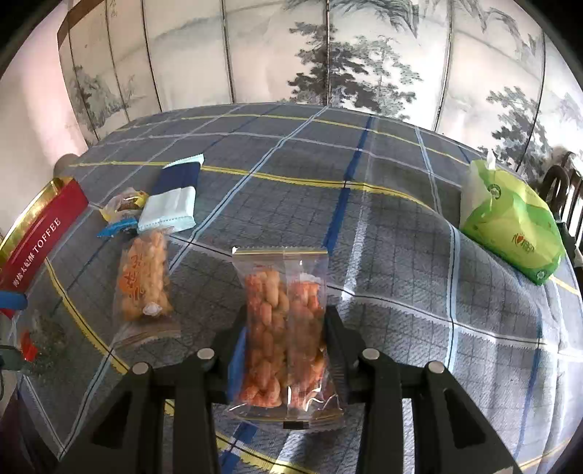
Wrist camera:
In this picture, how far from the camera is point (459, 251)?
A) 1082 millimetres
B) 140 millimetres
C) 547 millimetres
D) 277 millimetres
B

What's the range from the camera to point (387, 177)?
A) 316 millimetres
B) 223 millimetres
B

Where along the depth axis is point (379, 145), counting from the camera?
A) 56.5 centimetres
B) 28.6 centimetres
B

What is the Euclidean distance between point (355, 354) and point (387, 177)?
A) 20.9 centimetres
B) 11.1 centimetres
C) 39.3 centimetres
A

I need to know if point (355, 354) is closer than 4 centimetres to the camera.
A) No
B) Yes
A

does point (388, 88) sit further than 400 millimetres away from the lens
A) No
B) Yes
B

